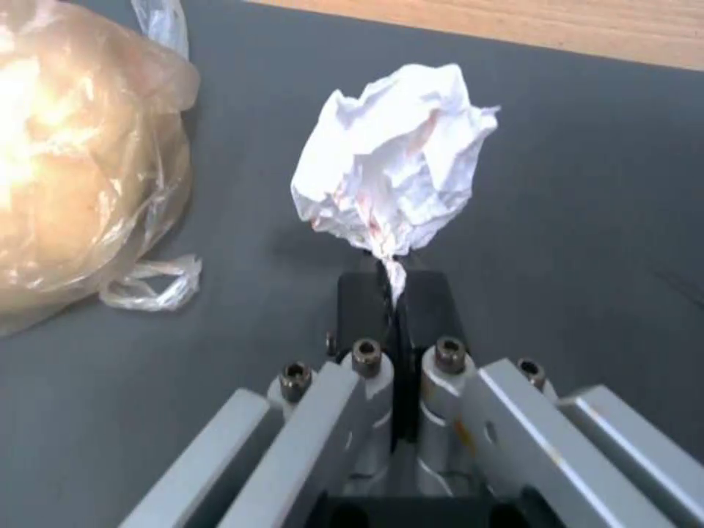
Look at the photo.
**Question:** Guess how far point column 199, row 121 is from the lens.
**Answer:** 0.168 meters

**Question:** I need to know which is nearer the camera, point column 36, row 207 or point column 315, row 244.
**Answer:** point column 36, row 207

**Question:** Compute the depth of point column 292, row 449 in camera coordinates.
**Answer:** 0.065 meters

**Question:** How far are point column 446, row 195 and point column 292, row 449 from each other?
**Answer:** 0.077 meters

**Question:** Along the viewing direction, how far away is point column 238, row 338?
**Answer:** 0.125 meters

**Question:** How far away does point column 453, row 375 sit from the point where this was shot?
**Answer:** 0.090 meters

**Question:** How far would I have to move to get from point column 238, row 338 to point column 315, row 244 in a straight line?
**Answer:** 0.039 meters

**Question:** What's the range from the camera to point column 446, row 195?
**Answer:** 0.115 meters

